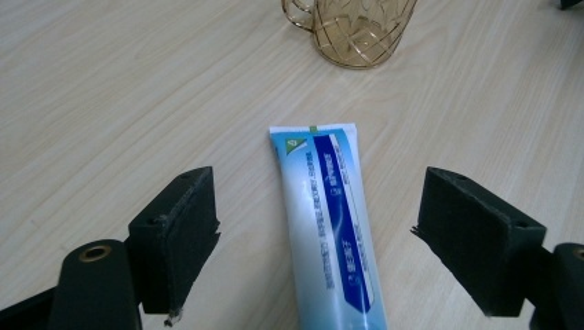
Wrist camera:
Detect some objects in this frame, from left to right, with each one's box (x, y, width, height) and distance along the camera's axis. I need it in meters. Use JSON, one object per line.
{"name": "blue white toothpaste tube", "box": [270, 124, 118, 206], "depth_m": 0.137}
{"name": "amber glass mug", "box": [281, 0, 135, 69], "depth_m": 0.214}

